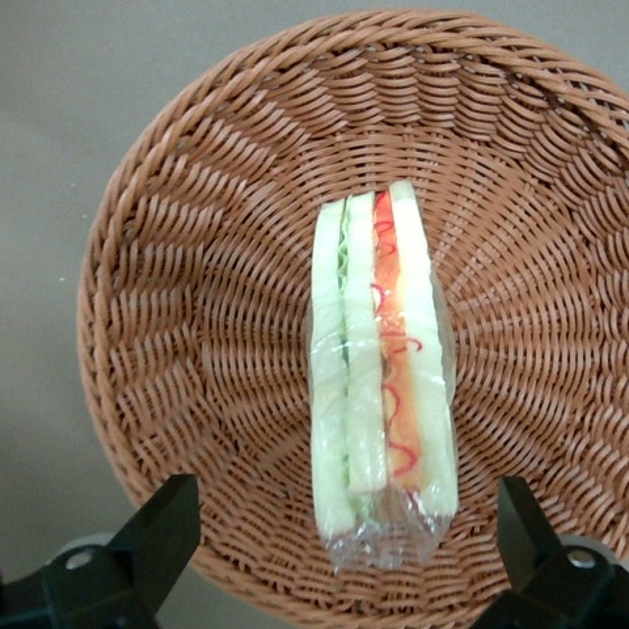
What's the approach-axis offset to the basket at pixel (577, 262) from the fingertips? Answer: 108 millimeters
Gripper vs the basket in the camera picture: move up or move down to point straight at it? Answer: Up
The basket is on the left or the right of the end effector? Answer: Right
